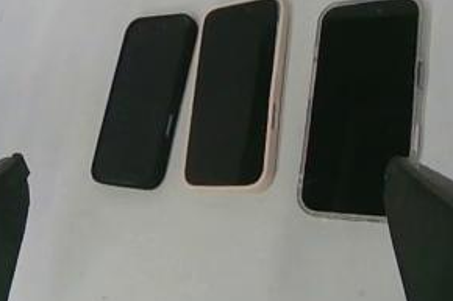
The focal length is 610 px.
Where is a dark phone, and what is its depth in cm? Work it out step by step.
Location: (363, 111)
Endpoints: (350, 214), (375, 2)
Size in pixels = √((375 − 350)² + (214 − 2)²) = 213 px
Physical size ≈ 14.3 cm
Depth = focal length × physical size / size in pixels = 610 × 14.3 / 213 = 41.0 cm
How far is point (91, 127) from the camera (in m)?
0.55
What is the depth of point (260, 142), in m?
0.43
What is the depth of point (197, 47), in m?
0.50
